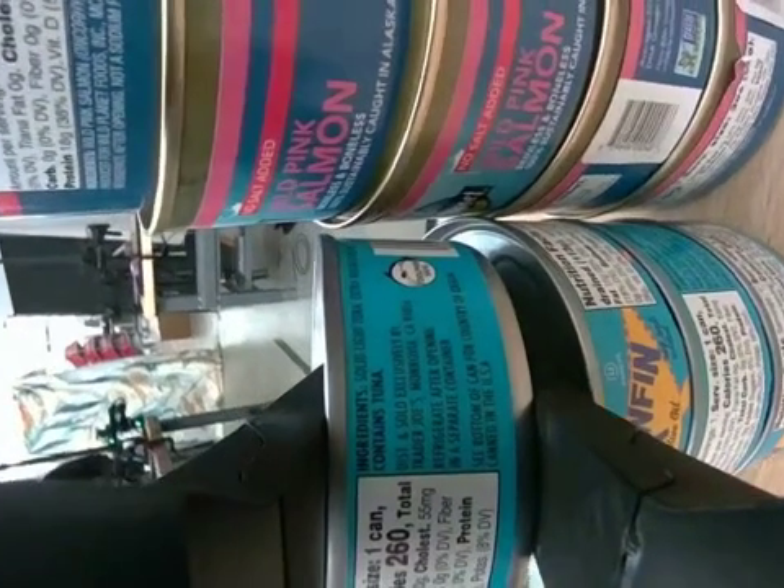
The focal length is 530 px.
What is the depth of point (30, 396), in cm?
390.2
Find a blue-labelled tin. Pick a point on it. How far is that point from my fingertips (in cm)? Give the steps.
Where the fingertips would meet: at (423, 391), depth ≈ 11.0 cm
Blue-labelled tin: at (722, 327), depth ≈ 11.7 cm
Ahead = object depth - fingertip depth = 11.7 - 11.0 = 0.7 cm
Right of the fingertips ≈ 6.7 cm
Down from the fingertips ≈ -1.3 cm
Straight-line distance = sqrt(ahead^2 + right^2 + down^2) = sqrt(0.7^2 + 6.7^2 + (-1.3)^2) = 6.9 cm
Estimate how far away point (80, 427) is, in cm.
390.2
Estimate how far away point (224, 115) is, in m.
0.084
